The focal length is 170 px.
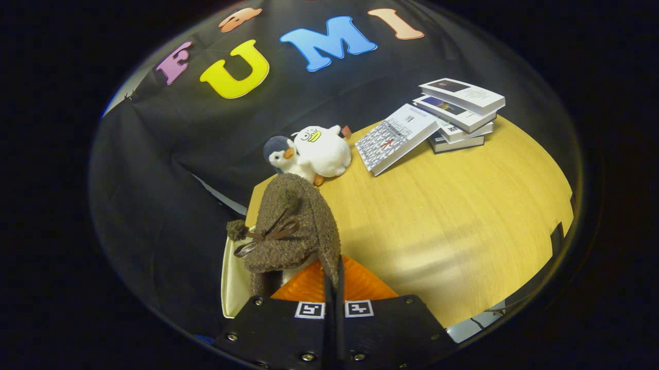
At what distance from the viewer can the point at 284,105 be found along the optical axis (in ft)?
2.100

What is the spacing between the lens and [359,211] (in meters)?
0.424

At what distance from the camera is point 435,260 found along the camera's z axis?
262mm

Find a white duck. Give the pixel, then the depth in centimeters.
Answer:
[324,149], 47.7 centimeters

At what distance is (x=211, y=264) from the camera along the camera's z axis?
0.651 meters

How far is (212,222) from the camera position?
2.543 ft

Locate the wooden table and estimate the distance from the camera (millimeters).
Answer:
[453, 221], 287 millimeters

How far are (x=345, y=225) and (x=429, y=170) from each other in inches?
10.69

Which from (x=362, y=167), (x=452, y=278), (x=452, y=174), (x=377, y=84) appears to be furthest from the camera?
(x=377, y=84)

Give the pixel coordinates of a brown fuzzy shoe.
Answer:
[293,226]

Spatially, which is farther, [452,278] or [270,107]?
[270,107]

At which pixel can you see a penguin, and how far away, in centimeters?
(280, 154), 44.9 centimeters

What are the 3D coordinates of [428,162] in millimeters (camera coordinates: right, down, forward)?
(250, -88, 394)

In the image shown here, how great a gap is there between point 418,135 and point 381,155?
4.81 inches

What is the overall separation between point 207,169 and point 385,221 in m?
0.971

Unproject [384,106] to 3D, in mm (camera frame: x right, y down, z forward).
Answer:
(243, -469, 685)

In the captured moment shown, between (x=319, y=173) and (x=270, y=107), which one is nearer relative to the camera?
(x=319, y=173)

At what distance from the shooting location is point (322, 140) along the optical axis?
48.1 cm

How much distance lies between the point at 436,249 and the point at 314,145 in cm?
43.9

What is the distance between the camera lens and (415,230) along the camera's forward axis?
323mm

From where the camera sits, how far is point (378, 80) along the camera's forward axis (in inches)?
22.89

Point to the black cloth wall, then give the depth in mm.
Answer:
[206,133], 628 mm
